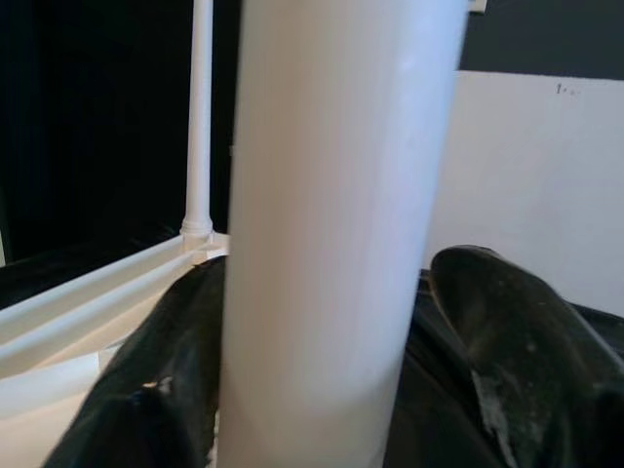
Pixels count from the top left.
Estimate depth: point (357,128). 2.3 inches
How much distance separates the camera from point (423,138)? 2.4 inches
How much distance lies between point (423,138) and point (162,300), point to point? 2.1 inches
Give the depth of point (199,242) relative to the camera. 26.0 inches
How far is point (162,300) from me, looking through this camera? 2.8 inches
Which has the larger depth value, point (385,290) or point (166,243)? point (166,243)
